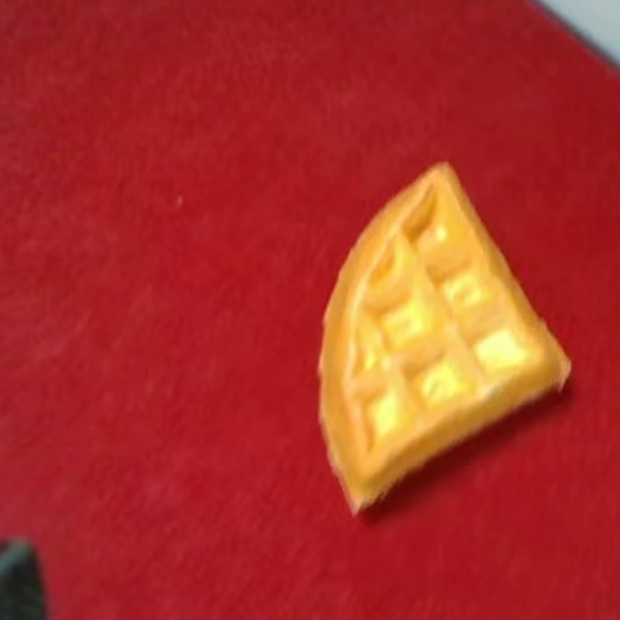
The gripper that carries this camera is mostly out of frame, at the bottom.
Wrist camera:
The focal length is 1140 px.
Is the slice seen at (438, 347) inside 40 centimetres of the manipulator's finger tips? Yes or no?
Yes
